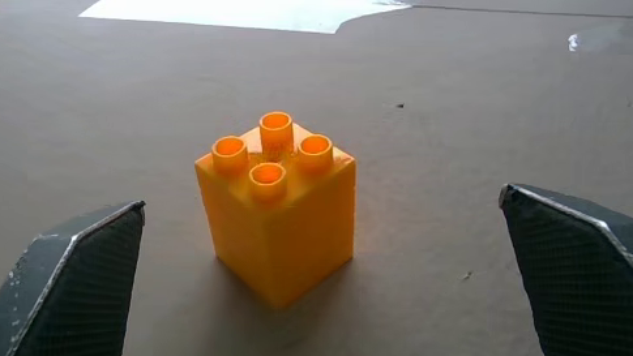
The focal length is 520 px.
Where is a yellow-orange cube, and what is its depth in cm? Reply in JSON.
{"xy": [276, 184], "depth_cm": 12.9}
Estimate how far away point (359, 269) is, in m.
0.158
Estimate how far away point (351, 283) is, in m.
0.154
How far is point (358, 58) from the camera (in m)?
0.270
